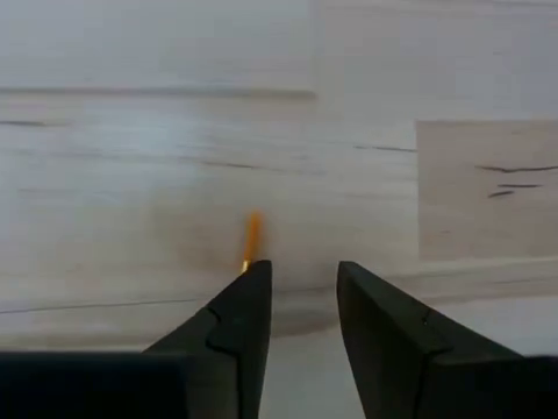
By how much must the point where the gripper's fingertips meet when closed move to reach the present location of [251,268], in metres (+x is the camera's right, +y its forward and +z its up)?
(-0.015, -0.010, 0.004)

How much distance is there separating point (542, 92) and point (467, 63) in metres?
0.027

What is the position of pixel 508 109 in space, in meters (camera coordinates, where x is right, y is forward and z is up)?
(0.073, 0.121, 0.032)

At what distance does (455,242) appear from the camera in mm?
119

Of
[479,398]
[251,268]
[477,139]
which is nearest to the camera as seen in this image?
[479,398]

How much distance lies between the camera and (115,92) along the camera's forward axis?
0.105 metres

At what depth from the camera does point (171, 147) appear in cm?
10.8

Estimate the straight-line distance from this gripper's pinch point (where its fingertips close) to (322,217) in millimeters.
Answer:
18

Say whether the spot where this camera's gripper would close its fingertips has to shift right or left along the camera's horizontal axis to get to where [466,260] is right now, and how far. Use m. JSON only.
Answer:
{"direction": "right", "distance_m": 0.051}

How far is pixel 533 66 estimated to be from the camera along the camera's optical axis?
122 millimetres

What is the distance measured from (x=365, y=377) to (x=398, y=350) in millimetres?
20

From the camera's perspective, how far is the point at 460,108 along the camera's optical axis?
0.390 feet

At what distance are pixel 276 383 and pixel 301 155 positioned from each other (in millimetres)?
68

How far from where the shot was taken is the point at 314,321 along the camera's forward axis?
0.114 m

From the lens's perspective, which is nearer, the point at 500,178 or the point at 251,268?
the point at 251,268

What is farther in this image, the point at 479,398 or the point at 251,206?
the point at 251,206

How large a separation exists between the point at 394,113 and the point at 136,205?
0.267ft

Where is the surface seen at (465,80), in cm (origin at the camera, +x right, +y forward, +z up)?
(5.8, 11.9, 4.0)

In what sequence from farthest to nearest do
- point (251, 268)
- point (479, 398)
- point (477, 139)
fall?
point (477, 139) > point (251, 268) > point (479, 398)

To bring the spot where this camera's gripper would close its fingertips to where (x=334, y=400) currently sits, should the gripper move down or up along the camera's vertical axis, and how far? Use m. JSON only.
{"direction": "down", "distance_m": 0.039}

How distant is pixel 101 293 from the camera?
0.346 ft

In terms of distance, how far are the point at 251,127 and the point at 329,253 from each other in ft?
0.144

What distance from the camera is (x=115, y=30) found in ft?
0.346

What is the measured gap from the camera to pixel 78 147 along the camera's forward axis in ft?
0.342

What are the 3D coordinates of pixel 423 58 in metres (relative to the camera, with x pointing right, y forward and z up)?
(0.045, 0.117, 0.046)

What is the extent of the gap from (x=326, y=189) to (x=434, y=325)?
55 millimetres
